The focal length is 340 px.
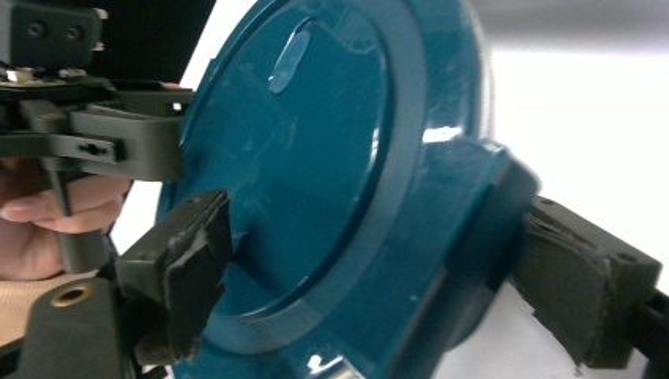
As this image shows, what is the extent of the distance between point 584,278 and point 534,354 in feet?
0.177

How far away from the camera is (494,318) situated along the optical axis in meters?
0.115

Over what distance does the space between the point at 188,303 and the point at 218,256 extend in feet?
0.050

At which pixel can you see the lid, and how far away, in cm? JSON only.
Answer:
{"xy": [316, 158], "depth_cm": 9.5}

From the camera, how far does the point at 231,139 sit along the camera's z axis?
131 mm

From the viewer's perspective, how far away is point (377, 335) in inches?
2.72

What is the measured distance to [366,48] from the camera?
91mm

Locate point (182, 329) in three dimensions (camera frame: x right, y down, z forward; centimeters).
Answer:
(-3.0, 2.8, 6.8)

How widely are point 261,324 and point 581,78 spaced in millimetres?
129

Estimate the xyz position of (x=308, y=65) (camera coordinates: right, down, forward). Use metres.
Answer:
(-0.008, -0.039, 0.107)

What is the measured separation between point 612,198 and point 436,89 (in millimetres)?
72

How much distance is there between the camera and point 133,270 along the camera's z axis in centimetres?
6.3

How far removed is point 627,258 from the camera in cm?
6.1

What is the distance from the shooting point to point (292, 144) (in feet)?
0.341

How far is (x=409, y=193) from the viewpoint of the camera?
61 millimetres

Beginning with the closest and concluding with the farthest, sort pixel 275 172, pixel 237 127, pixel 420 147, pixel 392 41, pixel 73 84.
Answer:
pixel 420 147, pixel 392 41, pixel 275 172, pixel 237 127, pixel 73 84

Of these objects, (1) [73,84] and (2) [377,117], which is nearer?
(2) [377,117]

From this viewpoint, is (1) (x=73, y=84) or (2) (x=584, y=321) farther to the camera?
(1) (x=73, y=84)
